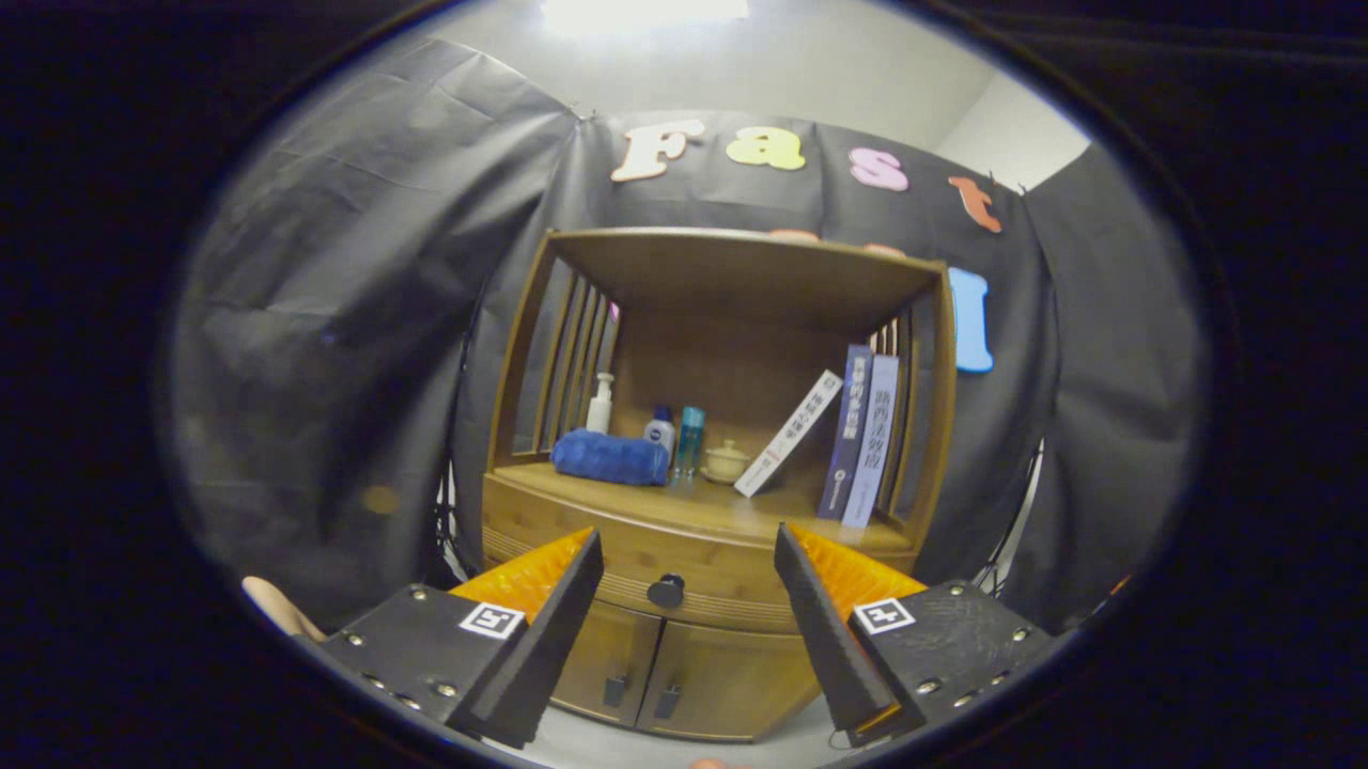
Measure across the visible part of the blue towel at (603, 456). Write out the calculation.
Actual span ~ 16.7 cm
Edge pixels: (553, 448), (667, 467)
Apparent span = sqrt((667 - 553)**2 + (467 - 448)**2) = 116 px
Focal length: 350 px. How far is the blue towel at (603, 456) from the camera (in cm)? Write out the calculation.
Distance from the camera = focal length * actual span / apparent span = 350 * 16.7 / 116 = 50.4 cm
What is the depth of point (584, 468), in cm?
46.1
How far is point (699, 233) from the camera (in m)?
0.39
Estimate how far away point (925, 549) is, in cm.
64.1
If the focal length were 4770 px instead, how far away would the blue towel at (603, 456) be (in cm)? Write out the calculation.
Distance from the camera = focal length * actual span / apparent span = 4770 * 16.7 / 116 = 686.7 cm
